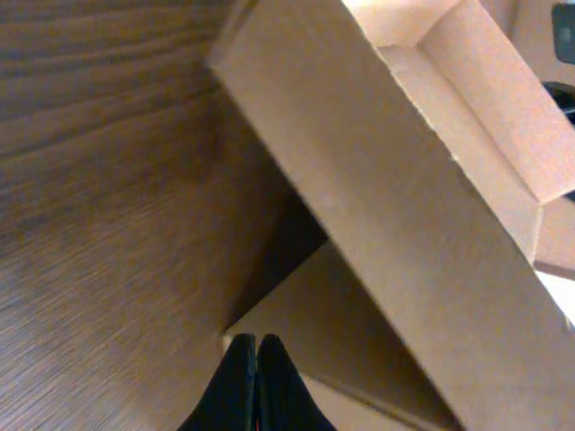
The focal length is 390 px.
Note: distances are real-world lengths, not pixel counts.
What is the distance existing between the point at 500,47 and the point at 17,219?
26.3 cm

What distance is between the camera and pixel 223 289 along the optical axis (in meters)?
0.153

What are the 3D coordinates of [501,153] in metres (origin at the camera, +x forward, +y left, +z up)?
(0.258, -0.137, 0.040)

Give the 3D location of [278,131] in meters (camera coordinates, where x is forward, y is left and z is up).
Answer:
(0.101, 0.003, 0.022)

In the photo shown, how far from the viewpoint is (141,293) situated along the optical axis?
11.8cm

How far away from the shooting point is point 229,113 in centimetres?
13.4

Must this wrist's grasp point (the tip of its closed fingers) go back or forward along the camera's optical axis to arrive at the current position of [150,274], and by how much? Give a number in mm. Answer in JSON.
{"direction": "forward", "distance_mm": 24}

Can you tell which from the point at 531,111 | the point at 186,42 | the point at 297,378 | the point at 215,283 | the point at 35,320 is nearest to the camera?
the point at 297,378

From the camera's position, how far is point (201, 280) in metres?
0.141

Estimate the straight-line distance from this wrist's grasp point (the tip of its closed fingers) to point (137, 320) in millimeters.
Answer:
47

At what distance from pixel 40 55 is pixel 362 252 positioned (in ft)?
0.285

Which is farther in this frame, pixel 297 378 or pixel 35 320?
pixel 35 320

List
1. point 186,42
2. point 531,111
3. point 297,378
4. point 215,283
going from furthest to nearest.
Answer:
point 531,111, point 215,283, point 186,42, point 297,378

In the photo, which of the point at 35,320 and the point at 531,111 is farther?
the point at 531,111

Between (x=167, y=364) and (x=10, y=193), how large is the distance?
0.266 feet

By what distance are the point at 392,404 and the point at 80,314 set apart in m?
0.091

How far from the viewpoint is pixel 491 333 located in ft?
0.307

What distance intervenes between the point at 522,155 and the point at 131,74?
24.8 cm

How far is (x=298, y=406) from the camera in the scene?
0.061 m

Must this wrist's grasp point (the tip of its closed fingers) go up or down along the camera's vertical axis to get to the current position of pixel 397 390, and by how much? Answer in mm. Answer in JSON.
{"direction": "down", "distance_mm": 18}

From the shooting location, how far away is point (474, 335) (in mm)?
95

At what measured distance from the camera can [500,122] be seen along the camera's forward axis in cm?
25.4

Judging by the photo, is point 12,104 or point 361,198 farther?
point 361,198

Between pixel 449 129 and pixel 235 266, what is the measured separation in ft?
0.480

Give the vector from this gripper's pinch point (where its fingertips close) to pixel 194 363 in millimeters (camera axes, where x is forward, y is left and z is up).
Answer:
(53, 29, -23)

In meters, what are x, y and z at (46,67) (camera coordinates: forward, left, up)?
(0.081, 0.053, 0.032)

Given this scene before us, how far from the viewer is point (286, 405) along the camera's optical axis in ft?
0.199
